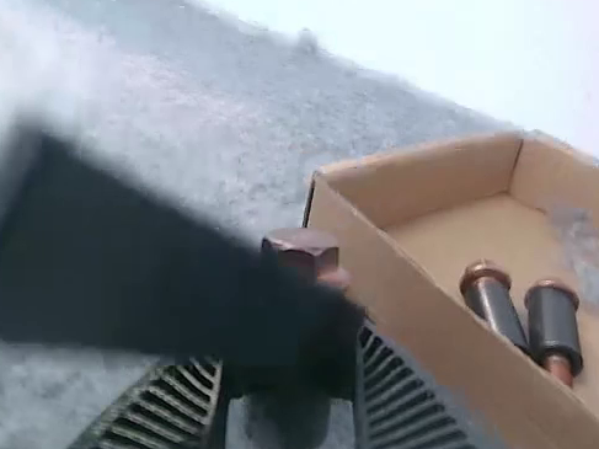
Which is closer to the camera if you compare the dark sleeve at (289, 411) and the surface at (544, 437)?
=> the dark sleeve at (289, 411)
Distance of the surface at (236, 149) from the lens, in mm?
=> 303 mm
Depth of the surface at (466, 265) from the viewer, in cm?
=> 25.0 cm
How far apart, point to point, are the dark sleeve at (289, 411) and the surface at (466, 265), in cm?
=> 15.8 cm
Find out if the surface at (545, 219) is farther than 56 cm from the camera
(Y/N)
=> N
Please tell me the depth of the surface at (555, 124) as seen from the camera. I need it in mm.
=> 386 mm
